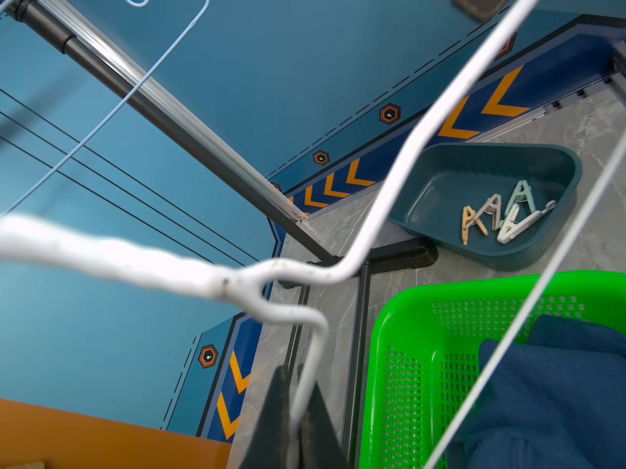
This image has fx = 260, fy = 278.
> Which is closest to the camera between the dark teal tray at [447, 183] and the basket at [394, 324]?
basket
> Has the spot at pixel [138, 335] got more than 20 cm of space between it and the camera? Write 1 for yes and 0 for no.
1
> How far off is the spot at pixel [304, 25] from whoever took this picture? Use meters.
0.478
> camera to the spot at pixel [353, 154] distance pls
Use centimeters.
68.4
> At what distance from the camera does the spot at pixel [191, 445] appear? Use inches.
20.0
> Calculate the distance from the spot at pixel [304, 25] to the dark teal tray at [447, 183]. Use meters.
0.384
